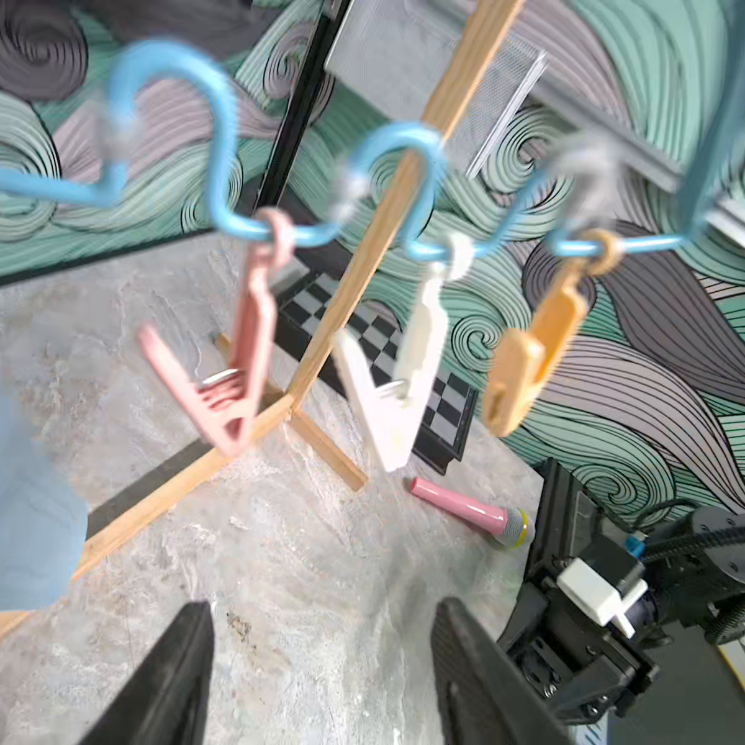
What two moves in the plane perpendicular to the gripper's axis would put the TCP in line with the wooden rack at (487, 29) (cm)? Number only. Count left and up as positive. (-11.2, 15.8)
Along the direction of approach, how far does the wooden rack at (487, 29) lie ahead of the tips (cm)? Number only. 28.6
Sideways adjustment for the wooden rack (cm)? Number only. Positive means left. -11.2
